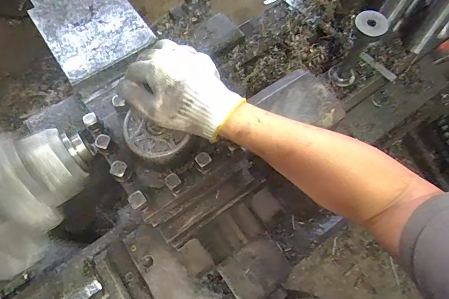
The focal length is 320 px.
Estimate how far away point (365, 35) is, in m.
0.593
